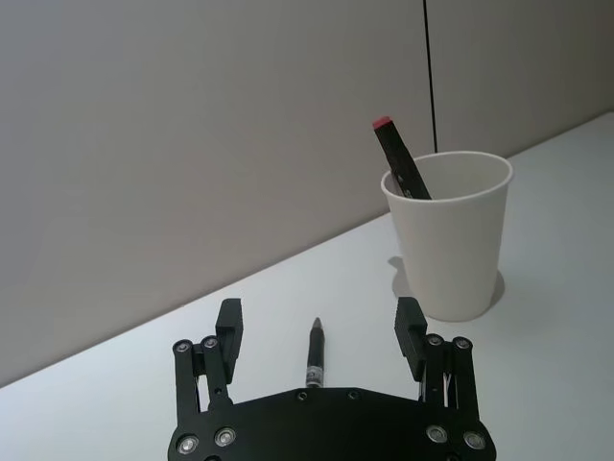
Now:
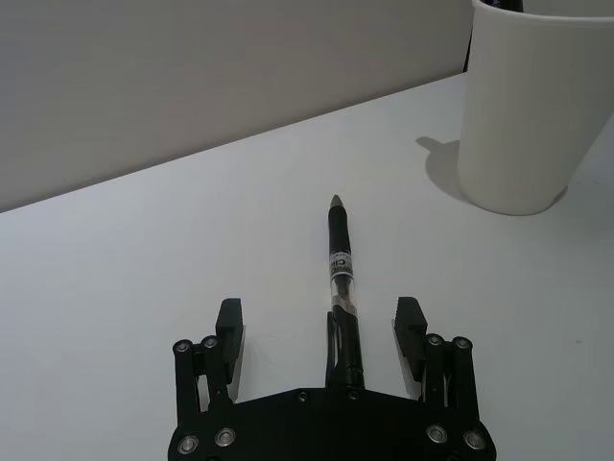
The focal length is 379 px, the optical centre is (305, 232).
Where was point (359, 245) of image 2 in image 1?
[333, 357]
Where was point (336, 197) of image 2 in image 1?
[317, 319]
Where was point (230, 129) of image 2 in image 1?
[248, 266]
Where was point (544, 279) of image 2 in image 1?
hidden
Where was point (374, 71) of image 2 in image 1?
[358, 204]
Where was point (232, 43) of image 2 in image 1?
[241, 210]
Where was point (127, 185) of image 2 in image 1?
[172, 321]
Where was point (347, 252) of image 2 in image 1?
[319, 365]
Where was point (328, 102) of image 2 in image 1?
[324, 233]
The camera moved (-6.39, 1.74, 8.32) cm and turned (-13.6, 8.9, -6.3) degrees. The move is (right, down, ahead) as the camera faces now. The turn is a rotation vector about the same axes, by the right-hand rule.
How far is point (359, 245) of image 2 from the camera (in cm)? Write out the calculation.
Match in image 1: (333, 357)
Lens distortion: small
Without the rotation = (333, 357) rotated by (13.6, -8.9, 6.3) degrees = (265, 262)
Shift in x = 265 - 359 = -94 px
Pixels from centre = 265 - 305 = -40 px
Depth = (focal length * move right - pixels from centre * move ahead) / shift = (379 * (-6.39) - (-40) * 8.32) / (-94) = (-2421.81 - (-332.8)) / (-94) = -2089.01 / (-94) = 22.2 cm
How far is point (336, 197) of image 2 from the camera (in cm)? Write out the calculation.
Match in image 1: (317, 319)
Lens distortion: small
Without the rotation = (317, 319) rotated by (13.6, -8.9, 6.3) degrees = (254, 225)
Shift in x = 254 - 336 = -82 px
Pixels from centre = 254 - 305 = -51 px
Depth = (focal length * move right - pixels from centre * move ahead) / shift = (379 * (-6.39) - (-51) * 8.32) / (-82) = (-2421.81 - (-424.32)) / (-82) = -1997.49 / (-82) = 24.4 cm
